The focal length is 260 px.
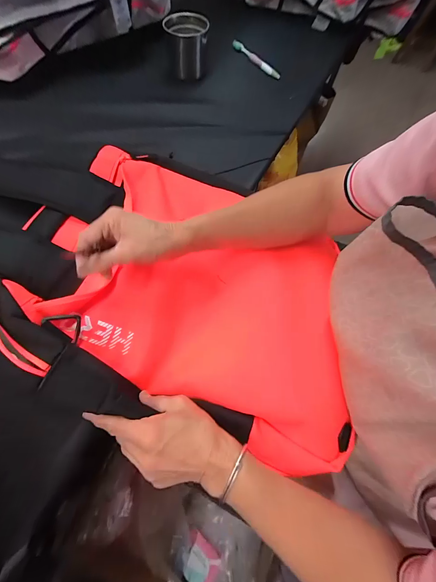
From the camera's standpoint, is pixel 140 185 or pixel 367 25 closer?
pixel 140 185

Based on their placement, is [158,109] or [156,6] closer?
[158,109]

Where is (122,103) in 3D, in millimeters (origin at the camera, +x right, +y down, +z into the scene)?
(-225, -441, 572)

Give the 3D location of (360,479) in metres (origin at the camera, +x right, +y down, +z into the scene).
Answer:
(0.178, 0.234, 0.355)

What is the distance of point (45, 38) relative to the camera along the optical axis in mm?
539

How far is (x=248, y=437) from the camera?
1.087ft

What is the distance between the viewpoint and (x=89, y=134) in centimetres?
50.9

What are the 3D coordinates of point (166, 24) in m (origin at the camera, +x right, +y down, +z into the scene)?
(-0.121, -0.622, 0.563)

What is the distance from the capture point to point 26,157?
451 mm

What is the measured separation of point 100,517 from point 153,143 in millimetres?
844

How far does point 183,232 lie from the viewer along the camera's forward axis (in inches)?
11.70

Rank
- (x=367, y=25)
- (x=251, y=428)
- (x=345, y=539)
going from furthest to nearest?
(x=367, y=25) → (x=251, y=428) → (x=345, y=539)

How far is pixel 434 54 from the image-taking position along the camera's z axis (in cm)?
185.3

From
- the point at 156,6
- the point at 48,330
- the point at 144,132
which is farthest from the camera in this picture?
the point at 156,6

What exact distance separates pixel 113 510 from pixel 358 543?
0.609 meters

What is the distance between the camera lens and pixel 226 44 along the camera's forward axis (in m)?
0.687

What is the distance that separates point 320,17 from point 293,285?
0.937 metres

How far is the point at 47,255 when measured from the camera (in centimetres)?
37.4

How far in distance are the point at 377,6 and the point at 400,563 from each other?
118.7 cm

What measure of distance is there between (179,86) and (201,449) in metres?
0.732

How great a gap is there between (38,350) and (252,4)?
1.184m

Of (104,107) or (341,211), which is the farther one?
(104,107)

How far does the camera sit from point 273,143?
55.6cm
